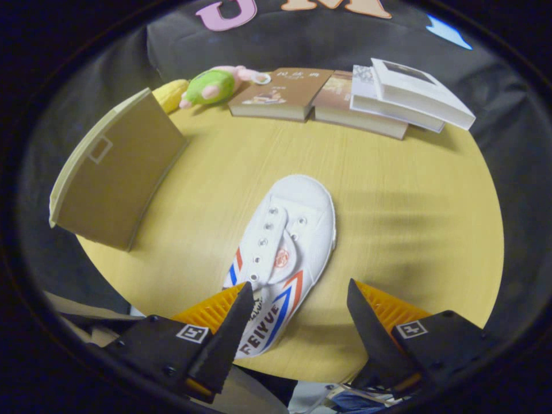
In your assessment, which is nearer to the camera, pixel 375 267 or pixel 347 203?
pixel 375 267

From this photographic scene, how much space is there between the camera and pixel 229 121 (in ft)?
1.173

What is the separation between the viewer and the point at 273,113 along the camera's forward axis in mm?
319

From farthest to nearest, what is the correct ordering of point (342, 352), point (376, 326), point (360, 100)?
point (360, 100)
point (342, 352)
point (376, 326)

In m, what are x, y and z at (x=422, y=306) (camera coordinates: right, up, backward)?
(0.171, -0.138, -0.143)

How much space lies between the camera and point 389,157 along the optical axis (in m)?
0.243

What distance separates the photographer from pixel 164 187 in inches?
12.24

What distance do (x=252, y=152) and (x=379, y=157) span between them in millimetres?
202

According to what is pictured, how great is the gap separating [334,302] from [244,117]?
0.403 meters

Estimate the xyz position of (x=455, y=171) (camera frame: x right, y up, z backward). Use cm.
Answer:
(30.4, 7.7, -20.9)

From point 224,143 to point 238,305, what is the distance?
12.16 inches

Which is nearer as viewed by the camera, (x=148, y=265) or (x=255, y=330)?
(x=255, y=330)

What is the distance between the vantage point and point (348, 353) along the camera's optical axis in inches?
5.65

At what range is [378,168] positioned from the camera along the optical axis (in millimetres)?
238

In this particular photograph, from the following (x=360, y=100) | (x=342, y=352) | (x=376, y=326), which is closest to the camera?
(x=376, y=326)

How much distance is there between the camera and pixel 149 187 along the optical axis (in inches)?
11.37

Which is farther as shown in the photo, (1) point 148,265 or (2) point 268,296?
(1) point 148,265

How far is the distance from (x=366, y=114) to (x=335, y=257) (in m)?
0.260

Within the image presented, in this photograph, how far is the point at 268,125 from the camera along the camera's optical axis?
1.065 feet

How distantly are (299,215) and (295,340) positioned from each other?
0.170 m

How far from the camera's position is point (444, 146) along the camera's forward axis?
0.236 meters

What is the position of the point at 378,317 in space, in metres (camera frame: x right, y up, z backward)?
(0.055, -0.071, -0.077)

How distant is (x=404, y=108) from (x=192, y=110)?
511 mm
